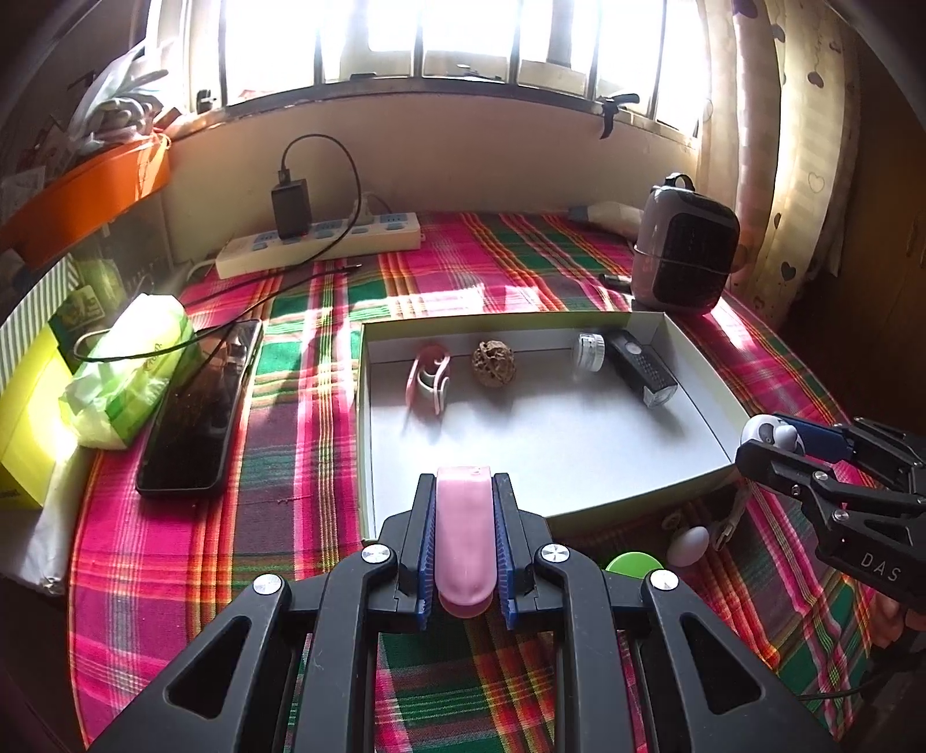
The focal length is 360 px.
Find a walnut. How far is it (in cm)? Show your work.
Pixel: (493, 362)
Edges: (490, 340), (496, 388)
Size in the image = sqrt((496 - 490)^2 + (388 - 340)^2) = 48 px
Real size: about 3.0 cm
Depth = focal length * real size / size in the image = 360 * 3.0 / 48 = 22.5 cm
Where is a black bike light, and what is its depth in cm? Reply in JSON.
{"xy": [643, 370], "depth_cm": 22.4}
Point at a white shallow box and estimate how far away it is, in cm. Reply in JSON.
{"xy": [704, 399], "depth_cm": 22.2}
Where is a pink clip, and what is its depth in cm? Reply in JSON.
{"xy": [429, 376], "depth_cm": 21.9}
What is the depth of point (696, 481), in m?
0.151
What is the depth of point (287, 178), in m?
0.322
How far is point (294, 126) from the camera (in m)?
0.337
